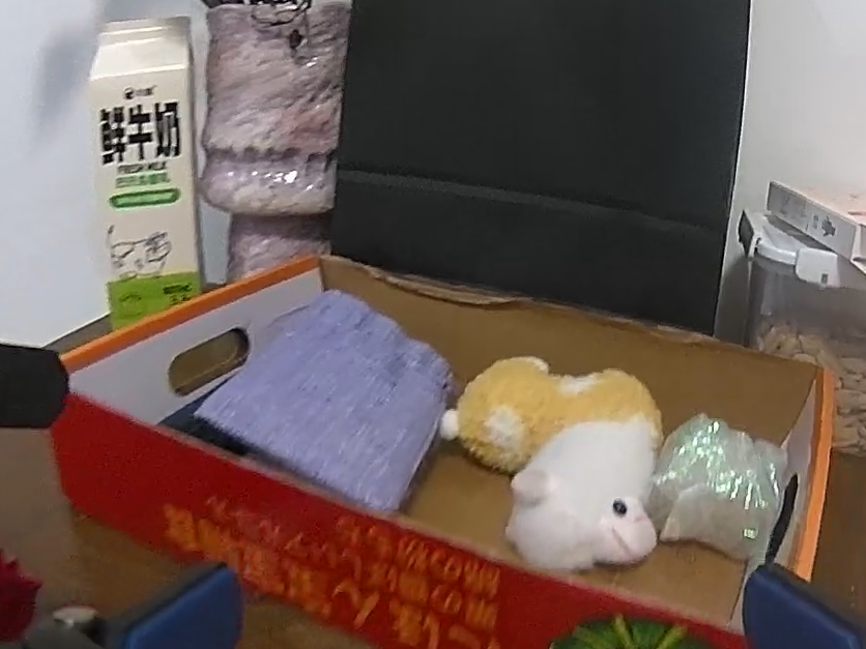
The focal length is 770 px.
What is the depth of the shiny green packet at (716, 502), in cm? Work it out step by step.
Real span ≈ 5.4 cm
Endpoints: (703, 546), (738, 430)
Span in the image = √((738 − 703)² + (546 − 430)²) = 121 px
Distance = focal length × real span ÷ span in the image = 770 × 5.4 ÷ 121 = 34.4 cm
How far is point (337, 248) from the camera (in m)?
0.507
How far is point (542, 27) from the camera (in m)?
0.413
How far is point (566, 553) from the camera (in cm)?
30.8
